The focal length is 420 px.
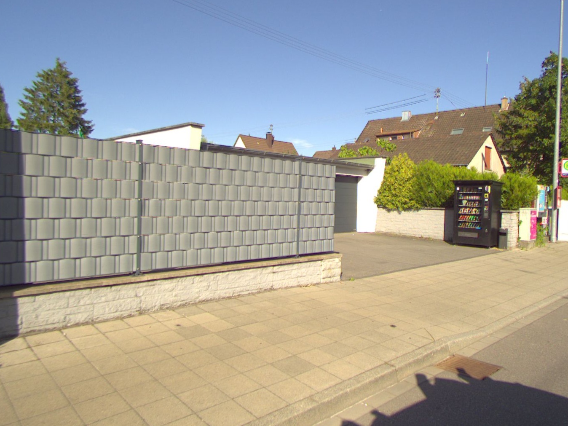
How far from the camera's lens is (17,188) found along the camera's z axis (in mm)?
3999

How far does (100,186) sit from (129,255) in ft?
2.63

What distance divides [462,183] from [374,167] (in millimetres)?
4016

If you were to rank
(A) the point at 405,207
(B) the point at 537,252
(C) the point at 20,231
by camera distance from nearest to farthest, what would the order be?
(C) the point at 20,231, (B) the point at 537,252, (A) the point at 405,207

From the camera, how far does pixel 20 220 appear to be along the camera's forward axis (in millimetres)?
4035

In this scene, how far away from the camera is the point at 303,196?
6516 millimetres

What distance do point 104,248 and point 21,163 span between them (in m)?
1.13

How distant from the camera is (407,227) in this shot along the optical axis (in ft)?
50.5

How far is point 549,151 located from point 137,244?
26.2m

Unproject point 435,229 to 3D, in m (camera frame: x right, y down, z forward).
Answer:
(5.33, 0.55, 14.62)

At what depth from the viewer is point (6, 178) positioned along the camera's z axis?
3943 millimetres

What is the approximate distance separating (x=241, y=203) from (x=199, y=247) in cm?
83

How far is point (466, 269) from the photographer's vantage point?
860cm

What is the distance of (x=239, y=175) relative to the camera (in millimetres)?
5673

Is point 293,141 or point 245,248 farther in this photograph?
point 293,141

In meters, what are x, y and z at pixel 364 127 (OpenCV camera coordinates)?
(9.42, -9.67, 48.69)

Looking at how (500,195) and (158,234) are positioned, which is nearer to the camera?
(158,234)

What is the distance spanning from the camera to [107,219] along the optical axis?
4556 mm

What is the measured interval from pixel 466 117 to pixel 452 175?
97.8 feet

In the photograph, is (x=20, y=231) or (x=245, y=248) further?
(x=245, y=248)

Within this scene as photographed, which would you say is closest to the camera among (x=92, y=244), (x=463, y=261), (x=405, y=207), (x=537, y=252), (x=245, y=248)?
(x=92, y=244)

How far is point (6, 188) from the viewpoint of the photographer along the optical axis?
12.9 ft

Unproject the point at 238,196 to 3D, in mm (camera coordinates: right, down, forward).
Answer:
(-618, -213, 5724)
